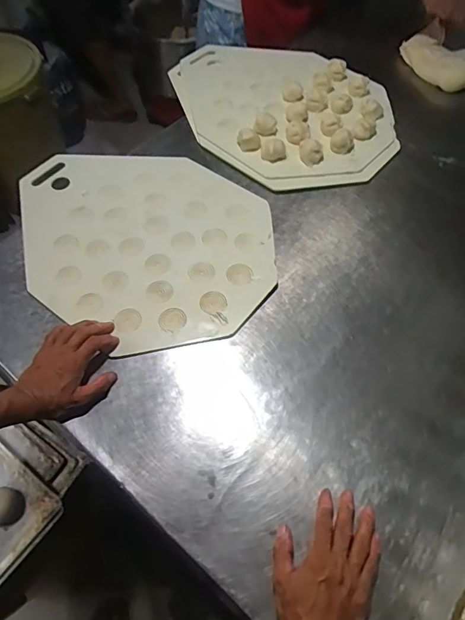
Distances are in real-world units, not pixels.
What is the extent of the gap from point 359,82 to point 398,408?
713 mm

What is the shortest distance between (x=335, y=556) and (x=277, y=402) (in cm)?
20.2

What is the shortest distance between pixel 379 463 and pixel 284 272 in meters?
0.328

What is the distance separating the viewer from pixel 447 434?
0.596 m

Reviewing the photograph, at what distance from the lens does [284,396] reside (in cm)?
62.2

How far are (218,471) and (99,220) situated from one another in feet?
1.557

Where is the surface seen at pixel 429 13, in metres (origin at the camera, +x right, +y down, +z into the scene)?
(0.471, -0.711, 1.031)

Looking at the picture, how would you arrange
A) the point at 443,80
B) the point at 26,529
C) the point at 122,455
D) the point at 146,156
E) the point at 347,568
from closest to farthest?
the point at 347,568 < the point at 122,455 < the point at 26,529 < the point at 146,156 < the point at 443,80

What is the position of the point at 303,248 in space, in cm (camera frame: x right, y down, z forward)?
(12.5, -11.0, 76.2)

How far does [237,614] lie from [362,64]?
1425 millimetres

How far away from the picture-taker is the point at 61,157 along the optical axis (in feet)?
2.702

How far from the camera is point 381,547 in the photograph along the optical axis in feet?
1.701

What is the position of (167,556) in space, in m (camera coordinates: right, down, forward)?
(-0.156, 0.595, 1.037)

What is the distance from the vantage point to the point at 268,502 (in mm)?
547

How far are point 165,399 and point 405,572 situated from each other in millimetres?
367

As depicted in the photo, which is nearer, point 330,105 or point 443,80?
point 330,105

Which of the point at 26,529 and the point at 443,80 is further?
the point at 443,80

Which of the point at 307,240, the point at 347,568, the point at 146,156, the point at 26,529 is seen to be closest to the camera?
the point at 347,568

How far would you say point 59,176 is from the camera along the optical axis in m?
0.797

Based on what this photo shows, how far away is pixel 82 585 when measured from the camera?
3.393ft

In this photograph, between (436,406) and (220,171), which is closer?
(436,406)

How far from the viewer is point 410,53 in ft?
3.441

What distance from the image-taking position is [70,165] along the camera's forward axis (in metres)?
0.818
